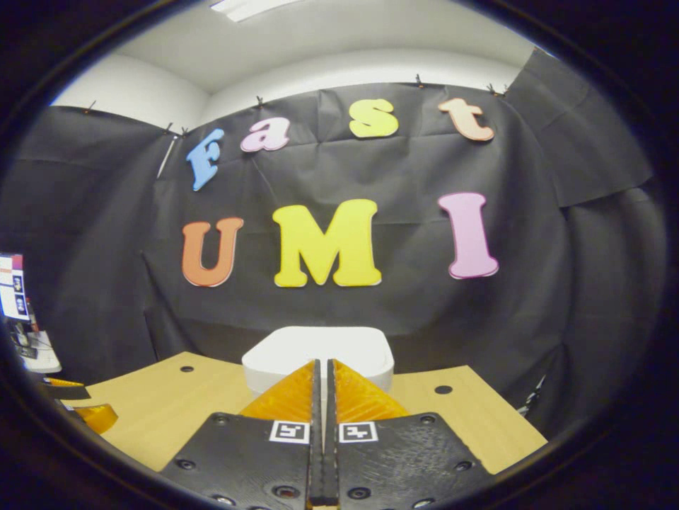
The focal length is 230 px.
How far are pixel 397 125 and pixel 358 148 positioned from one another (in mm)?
202

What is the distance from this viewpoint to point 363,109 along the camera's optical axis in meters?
0.770

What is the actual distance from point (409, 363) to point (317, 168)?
83.7cm

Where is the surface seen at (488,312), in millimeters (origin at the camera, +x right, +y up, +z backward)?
(486, -203, -597)

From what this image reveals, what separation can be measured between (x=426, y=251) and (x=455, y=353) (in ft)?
1.328

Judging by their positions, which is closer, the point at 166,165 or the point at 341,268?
the point at 341,268

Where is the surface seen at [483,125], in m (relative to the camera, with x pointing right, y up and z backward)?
(0.579, 0.588, -0.616)

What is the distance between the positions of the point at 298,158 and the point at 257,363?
80.2 centimetres

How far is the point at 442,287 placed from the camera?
635 mm

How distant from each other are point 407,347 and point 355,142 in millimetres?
848

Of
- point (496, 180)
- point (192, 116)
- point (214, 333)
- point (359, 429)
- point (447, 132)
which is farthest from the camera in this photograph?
point (192, 116)

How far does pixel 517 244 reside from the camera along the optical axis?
0.576m

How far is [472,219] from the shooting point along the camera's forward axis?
0.624 meters

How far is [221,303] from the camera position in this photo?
75.6 centimetres

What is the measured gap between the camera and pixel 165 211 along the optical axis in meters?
0.858

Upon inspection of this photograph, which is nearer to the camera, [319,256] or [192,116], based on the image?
[319,256]

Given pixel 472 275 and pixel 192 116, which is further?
pixel 192 116

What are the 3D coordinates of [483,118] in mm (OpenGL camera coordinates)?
(596, 633, -615)

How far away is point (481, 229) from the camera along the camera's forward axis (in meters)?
0.614

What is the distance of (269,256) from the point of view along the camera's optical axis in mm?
748

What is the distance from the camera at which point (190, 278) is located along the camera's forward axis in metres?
0.793

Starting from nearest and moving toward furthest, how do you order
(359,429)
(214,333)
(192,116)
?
(359,429), (214,333), (192,116)

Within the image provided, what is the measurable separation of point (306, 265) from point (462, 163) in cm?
68.2
